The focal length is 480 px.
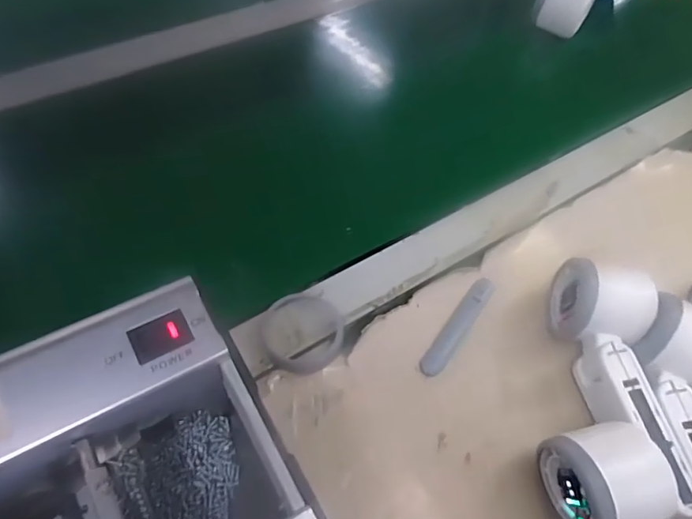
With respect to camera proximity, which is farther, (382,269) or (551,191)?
(551,191)

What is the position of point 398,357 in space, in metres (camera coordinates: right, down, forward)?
(0.037, 0.070, 0.336)

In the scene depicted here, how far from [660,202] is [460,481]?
32.3 cm

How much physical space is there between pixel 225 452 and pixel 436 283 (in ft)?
0.681

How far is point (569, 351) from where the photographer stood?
35.1 centimetres

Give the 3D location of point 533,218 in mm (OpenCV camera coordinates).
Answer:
(161, -35, 417)

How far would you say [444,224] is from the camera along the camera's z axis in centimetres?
40.2

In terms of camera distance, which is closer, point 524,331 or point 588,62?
point 524,331

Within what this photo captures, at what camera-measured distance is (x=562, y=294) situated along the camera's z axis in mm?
360

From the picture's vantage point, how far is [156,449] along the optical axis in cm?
23.2

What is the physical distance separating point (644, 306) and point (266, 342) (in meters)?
0.257

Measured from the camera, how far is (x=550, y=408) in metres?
0.330

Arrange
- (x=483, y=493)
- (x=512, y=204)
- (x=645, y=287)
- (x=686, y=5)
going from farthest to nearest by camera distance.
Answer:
(x=686, y=5) > (x=512, y=204) > (x=645, y=287) > (x=483, y=493)

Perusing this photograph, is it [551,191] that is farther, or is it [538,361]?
[551,191]

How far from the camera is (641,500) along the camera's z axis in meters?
0.268

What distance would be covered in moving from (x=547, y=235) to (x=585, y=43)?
0.311 metres

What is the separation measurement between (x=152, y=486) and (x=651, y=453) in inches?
10.70

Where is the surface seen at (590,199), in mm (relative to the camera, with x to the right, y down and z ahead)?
(218, -53, 434)

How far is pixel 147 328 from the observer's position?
17.8 centimetres

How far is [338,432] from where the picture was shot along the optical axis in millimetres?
309

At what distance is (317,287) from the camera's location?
35.8 centimetres

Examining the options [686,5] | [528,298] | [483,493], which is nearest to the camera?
[483,493]
